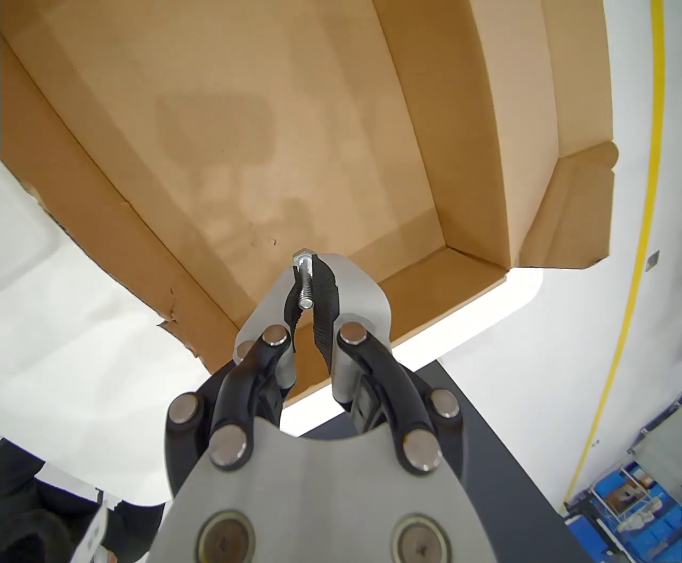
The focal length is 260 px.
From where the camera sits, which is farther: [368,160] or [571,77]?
[571,77]

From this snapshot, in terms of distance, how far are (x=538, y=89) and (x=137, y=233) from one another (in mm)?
323

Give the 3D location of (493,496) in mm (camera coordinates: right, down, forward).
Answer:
(423, 561, 589)

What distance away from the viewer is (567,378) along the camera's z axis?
1865mm

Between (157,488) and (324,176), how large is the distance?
1.369 ft

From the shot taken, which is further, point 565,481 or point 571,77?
point 565,481

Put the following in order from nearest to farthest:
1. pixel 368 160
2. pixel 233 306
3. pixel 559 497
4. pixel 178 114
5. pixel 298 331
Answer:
pixel 178 114
pixel 368 160
pixel 233 306
pixel 298 331
pixel 559 497

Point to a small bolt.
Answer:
(304, 291)

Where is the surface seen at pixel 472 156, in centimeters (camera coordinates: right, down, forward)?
(9.2, -7.3, 15.5)

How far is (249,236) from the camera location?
0.196m

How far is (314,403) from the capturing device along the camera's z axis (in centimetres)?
29.2

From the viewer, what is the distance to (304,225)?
0.659ft

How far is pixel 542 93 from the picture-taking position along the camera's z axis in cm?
20.2

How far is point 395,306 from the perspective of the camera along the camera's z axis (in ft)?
0.679

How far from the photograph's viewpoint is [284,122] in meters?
0.169

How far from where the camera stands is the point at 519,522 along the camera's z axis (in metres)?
0.526

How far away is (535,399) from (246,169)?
267.6 centimetres

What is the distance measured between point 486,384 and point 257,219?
2.018m
